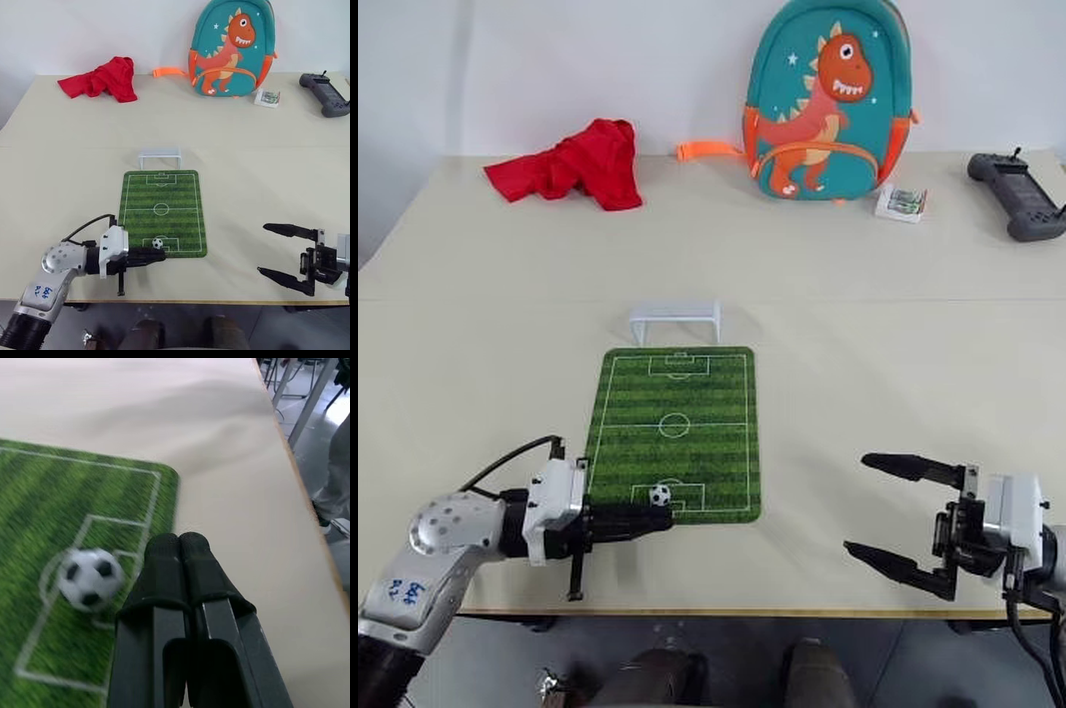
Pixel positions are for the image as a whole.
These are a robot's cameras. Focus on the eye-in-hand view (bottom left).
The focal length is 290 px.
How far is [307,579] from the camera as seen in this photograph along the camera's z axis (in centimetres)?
13.7

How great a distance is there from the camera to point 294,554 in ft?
0.488

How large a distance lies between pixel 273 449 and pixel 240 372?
19.1 cm

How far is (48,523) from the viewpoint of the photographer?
0.469ft

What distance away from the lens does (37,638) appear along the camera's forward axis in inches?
3.90

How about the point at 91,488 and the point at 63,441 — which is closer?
the point at 91,488

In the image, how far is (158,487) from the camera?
0.175 m

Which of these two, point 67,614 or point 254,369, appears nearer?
point 67,614

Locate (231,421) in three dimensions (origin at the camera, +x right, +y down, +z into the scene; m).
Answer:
(0.050, -0.100, 0.261)

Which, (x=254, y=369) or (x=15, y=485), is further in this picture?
(x=254, y=369)

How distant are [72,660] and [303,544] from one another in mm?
124

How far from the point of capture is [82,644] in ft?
0.327

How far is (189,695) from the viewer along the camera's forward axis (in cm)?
6.6

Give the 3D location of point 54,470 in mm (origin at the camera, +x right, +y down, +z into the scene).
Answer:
(-76, -40, 178)

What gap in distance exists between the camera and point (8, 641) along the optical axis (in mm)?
97

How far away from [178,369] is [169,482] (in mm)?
236

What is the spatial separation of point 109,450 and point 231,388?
7.43 inches

